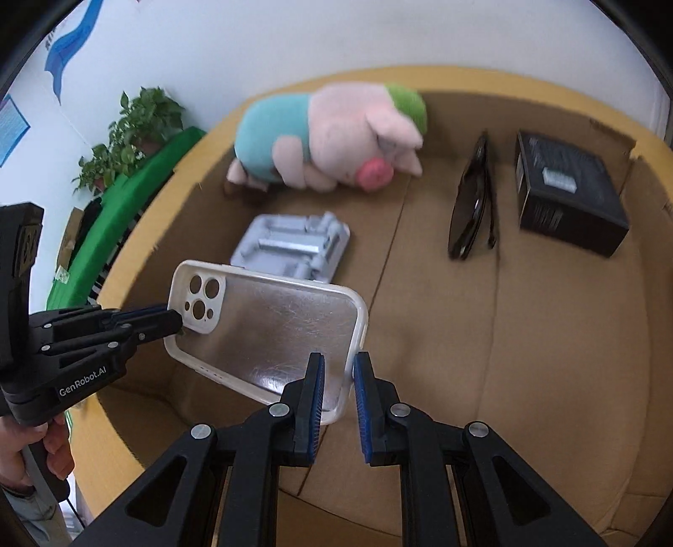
What's the z-distance of point (x=348, y=321) from the camera?
1. 9.0 in
2. 26.6 in
3. 15.5 in
4. 5.2 in

4. 5.2 in

please estimate depth for point (x=443, y=231)
1. 7.4 in
2. 4.7 in

1. 7.4 in

How far apart, point to point, are point (x=462, y=137) and point (x=206, y=303)?
1. 6.0 in
2. 10.6 in

2. 10.6 in

Depth estimate for point (x=247, y=165), please.
1. 8.2 in
2. 4.5 in
3. 2.5 in

1. 8.2 in

